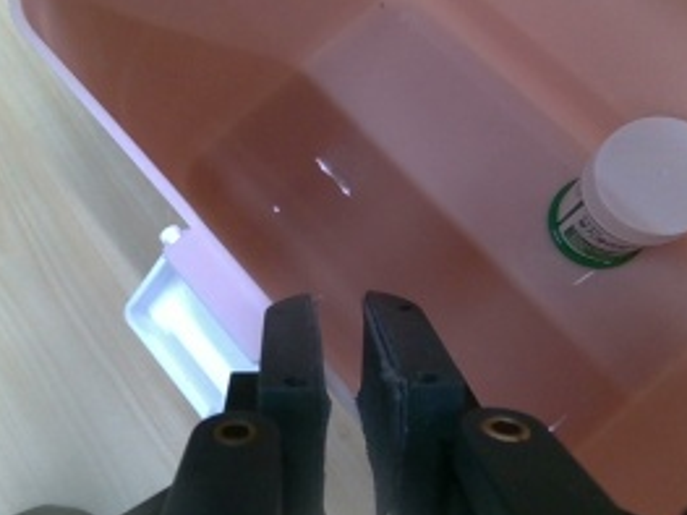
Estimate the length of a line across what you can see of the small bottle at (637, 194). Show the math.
Actual span ≈ 3.7 cm
Edge pixels: (609, 139), (661, 242)
Span in the image = √((661 − 609)² + (242 − 139)²) = 115 px
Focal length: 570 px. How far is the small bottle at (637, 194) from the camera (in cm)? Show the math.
Depth = focal length × actual span / span in the image = 570 × 3.7 / 115 = 18.3 cm
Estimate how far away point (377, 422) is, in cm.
8.7
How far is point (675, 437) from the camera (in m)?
0.218
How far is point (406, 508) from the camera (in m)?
0.080
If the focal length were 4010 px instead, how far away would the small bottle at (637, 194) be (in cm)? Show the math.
Depth = focal length × actual span / span in the image = 4010 × 3.7 / 115 = 129.0 cm
